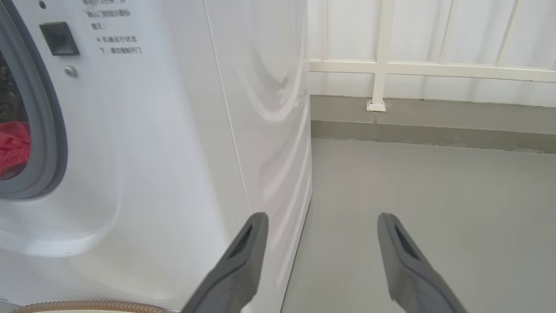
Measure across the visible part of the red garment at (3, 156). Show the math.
Physical size ≈ 6.8 cm
Opposite edges: (2, 123), (4, 177)
Size in pixels = √((4 − 2)² + (177 − 123)²) = 54 px
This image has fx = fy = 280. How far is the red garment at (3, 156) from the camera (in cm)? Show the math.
Distance from the camera = focal length × physical size ÷ size in pixels = 280 × 6.8 ÷ 54 = 35.3 cm
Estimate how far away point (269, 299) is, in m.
0.440
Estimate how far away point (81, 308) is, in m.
0.401
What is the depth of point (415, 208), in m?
0.782
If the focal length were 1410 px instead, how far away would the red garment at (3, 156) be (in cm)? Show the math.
Distance from the camera = focal length × physical size ÷ size in pixels = 1410 × 6.8 ÷ 54 = 177.6 cm
